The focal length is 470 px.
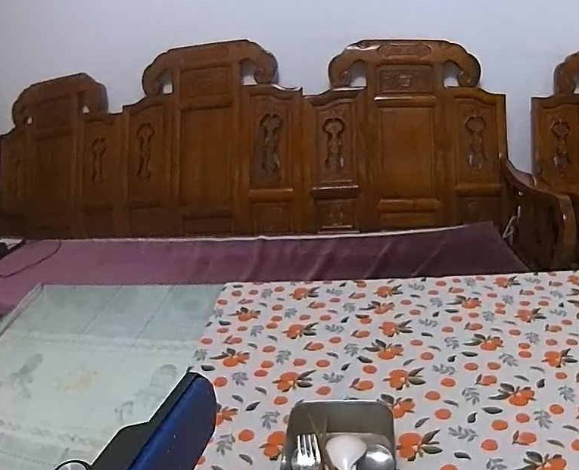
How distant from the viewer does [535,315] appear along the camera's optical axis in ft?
2.434

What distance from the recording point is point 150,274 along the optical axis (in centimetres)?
136.8

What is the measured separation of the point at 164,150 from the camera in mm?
1674

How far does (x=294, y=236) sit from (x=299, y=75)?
0.568 m

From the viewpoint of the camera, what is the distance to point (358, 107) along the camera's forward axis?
1541mm

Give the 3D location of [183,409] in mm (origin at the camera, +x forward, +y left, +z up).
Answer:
(104, 27, -40)

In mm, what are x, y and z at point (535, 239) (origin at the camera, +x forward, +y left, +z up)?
(1146, -668, -11)

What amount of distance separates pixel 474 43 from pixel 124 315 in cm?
138.9

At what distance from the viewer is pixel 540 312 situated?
2.466 feet

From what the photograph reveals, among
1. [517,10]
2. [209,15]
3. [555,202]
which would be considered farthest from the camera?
[209,15]

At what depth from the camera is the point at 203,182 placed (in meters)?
1.655

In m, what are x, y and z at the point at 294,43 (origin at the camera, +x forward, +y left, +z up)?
(1.556, 0.009, 0.673)

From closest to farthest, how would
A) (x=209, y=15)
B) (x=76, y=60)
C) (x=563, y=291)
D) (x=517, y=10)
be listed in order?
(x=563, y=291) → (x=517, y=10) → (x=209, y=15) → (x=76, y=60)

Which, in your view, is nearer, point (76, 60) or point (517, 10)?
point (517, 10)

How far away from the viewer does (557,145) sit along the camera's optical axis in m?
1.432

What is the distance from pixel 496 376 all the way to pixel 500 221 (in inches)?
39.37

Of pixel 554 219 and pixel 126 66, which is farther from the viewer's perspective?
pixel 126 66

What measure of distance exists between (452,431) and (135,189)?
1.486 metres

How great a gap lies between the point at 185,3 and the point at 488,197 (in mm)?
1322

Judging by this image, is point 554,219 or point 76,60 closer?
point 554,219

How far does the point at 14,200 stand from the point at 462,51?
1906 millimetres

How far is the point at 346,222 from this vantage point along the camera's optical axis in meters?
1.575

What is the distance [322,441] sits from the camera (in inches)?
20.50
